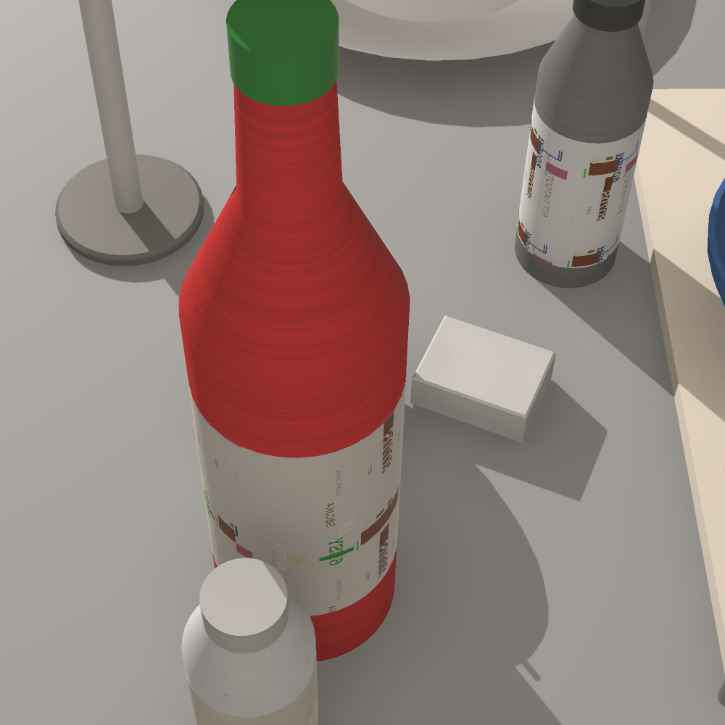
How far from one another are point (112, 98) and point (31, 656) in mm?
261

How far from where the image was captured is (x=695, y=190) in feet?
2.474

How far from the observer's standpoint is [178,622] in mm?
610

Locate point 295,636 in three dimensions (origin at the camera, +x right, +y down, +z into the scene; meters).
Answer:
(-0.024, 0.096, 0.509)

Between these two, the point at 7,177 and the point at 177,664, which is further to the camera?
the point at 7,177

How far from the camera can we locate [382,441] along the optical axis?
498mm

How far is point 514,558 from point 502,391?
0.078m

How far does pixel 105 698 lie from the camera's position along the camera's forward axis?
0.589m

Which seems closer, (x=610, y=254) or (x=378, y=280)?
(x=378, y=280)

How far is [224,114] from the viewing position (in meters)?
0.803

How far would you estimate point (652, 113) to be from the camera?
0.790 metres

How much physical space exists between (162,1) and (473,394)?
350mm

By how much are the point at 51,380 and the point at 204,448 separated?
0.661 ft

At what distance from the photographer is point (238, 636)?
1.594 ft

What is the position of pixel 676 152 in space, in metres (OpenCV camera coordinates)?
(0.167, -0.112, 0.771)

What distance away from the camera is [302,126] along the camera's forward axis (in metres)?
0.398

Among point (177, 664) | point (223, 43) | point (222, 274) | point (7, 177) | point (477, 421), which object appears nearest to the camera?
point (222, 274)
